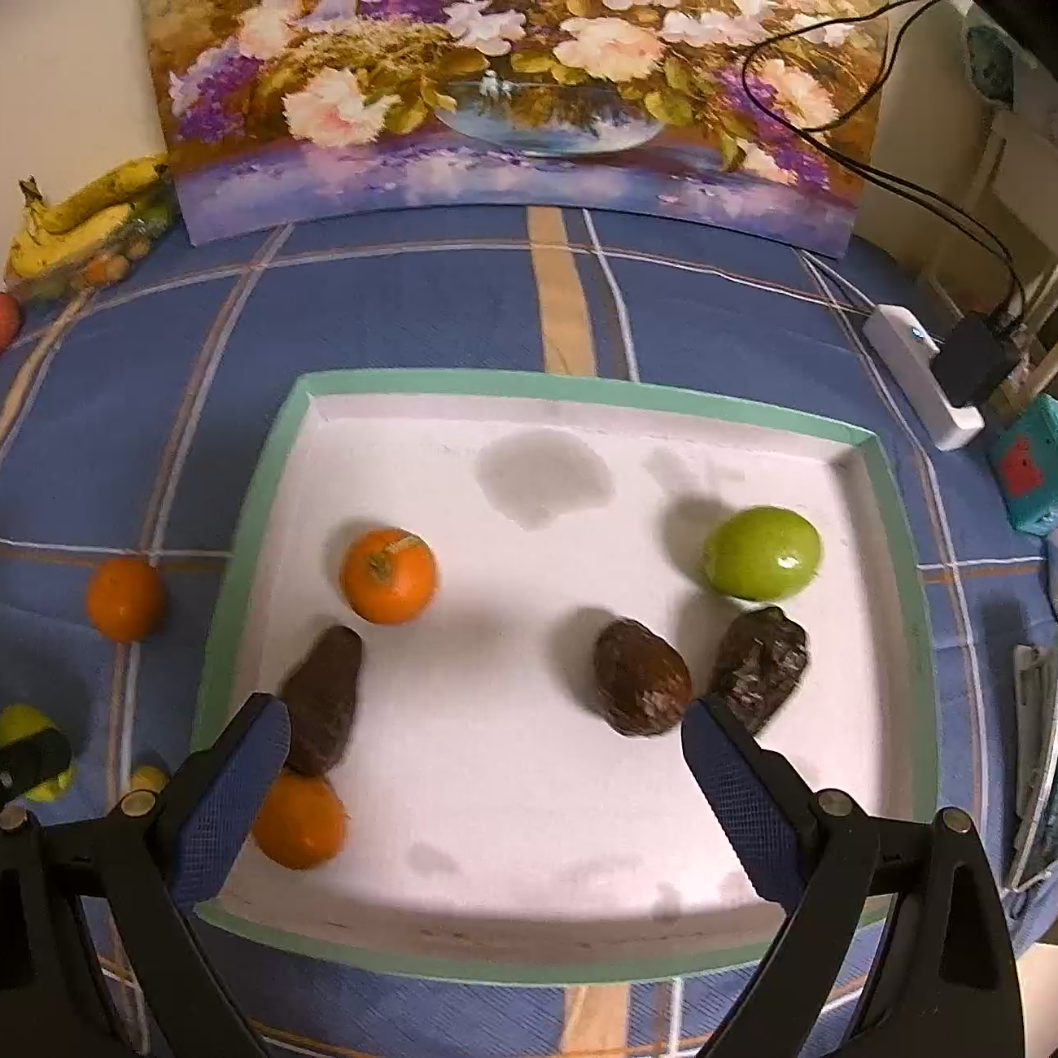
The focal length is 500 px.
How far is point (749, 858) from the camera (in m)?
0.069
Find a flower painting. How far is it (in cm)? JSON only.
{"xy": [432, 130], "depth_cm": 25.8}
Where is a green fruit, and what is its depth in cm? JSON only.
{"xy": [762, 556], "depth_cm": 16.3}
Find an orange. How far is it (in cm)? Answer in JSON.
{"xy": [386, 578], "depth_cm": 16.4}
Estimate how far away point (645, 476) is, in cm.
21.1
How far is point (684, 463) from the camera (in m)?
0.214
